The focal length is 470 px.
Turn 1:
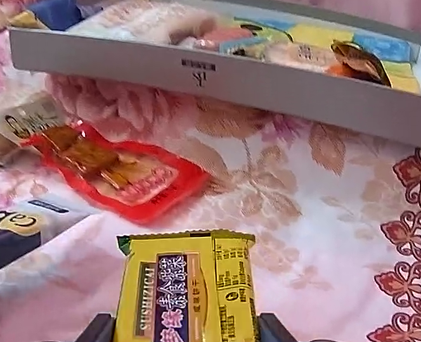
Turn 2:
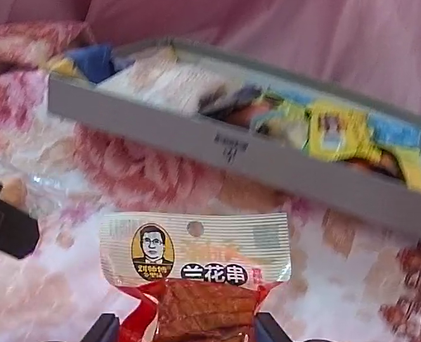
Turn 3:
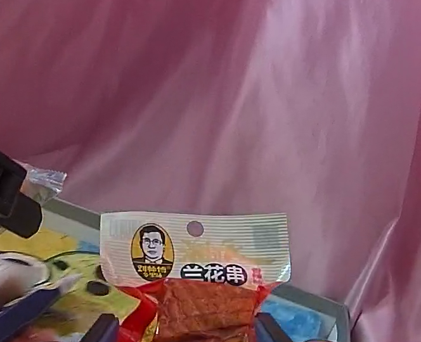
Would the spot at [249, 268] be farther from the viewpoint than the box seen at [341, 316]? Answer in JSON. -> {"answer": false}
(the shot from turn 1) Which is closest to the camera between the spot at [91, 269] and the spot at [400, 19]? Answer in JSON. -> {"answer": "spot at [91, 269]"}
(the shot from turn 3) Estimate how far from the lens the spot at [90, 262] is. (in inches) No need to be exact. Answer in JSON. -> {"answer_in": 15}
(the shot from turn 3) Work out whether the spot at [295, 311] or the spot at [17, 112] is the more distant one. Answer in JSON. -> {"answer": "spot at [17, 112]"}
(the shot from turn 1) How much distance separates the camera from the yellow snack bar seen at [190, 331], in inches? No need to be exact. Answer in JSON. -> {"answer_in": 5}
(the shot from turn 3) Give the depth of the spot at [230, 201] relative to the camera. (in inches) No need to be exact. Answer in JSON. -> {"answer_in": 16}
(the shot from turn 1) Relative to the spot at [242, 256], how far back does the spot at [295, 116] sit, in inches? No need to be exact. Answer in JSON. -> {"answer_in": 6}
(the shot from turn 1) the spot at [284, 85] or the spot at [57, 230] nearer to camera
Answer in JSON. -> {"answer": "spot at [57, 230]"}
